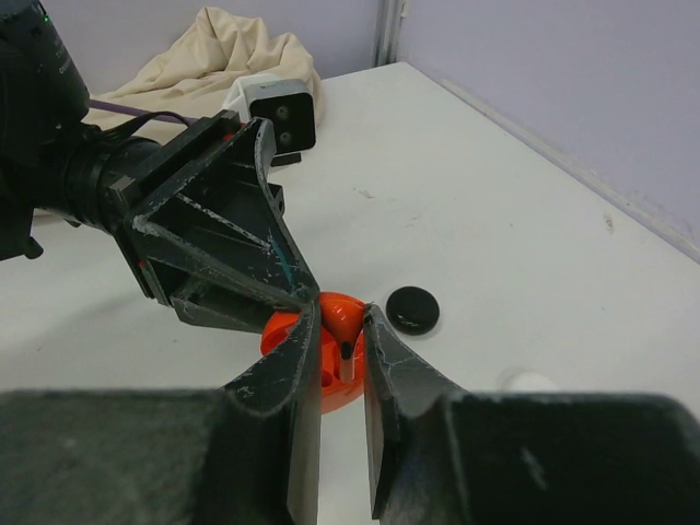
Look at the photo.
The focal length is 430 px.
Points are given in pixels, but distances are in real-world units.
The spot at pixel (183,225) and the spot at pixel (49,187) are 3.8 inches apart.
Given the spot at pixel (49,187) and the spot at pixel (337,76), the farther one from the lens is the spot at pixel (337,76).
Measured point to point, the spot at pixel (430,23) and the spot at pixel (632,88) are 13.4 inches apart.
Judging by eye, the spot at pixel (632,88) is 18.7 inches from the camera.
